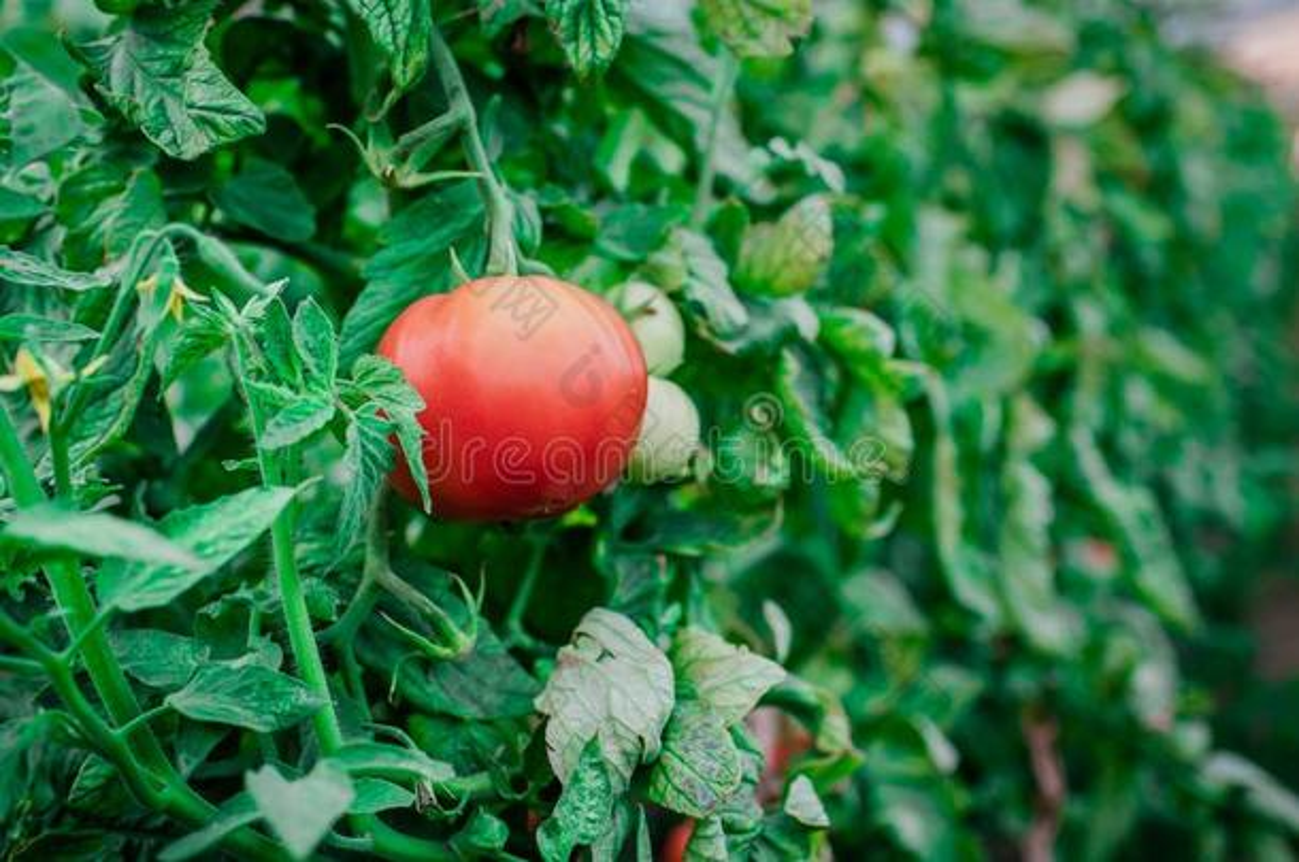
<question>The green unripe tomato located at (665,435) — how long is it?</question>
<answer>around 33 mm</answer>
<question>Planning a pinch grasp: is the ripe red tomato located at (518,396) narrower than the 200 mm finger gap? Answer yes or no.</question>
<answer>yes</answer>
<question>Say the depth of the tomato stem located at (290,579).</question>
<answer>around 562 mm</answer>
